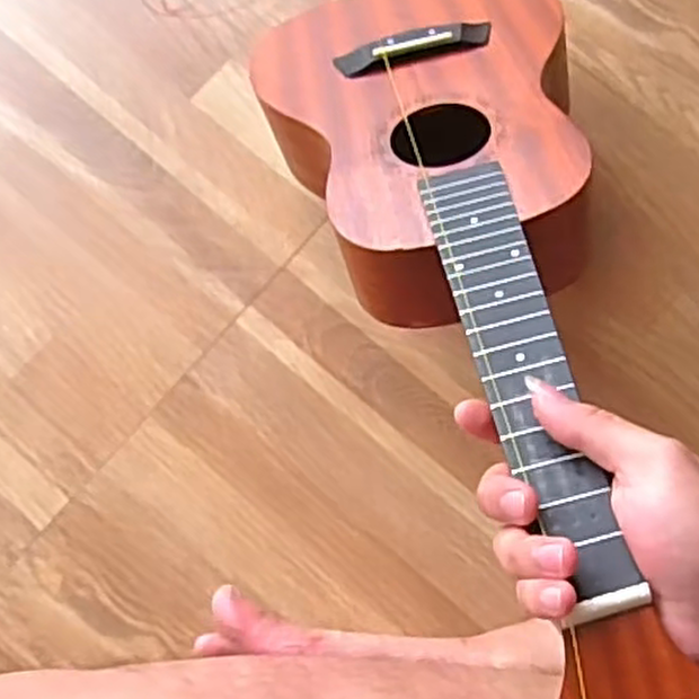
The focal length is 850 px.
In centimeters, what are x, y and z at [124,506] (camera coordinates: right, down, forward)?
(-15.5, 11.4, 64.8)

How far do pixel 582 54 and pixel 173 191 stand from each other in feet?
1.09

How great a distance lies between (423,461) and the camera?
0.61 m

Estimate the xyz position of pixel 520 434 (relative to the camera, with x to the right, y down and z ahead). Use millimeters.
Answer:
(73, 36, 350)

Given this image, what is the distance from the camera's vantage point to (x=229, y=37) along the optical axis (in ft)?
2.31

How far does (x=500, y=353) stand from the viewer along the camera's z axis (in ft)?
1.25

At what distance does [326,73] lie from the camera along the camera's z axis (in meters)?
0.56

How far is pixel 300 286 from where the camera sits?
0.66 m

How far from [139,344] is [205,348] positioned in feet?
0.16

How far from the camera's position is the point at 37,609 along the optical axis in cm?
64.5

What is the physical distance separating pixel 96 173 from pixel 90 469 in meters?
0.23

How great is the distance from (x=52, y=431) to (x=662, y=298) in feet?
1.50

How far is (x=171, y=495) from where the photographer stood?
0.64 meters

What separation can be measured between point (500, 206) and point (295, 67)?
20.1cm

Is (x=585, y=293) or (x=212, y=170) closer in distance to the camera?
(x=585, y=293)

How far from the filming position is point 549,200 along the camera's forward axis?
0.45 metres

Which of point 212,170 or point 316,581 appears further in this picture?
point 212,170

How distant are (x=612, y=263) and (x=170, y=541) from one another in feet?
1.24

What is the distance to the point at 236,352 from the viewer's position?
0.65 metres

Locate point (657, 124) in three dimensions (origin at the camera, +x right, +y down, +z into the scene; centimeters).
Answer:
(23.8, -17.3, 62.7)
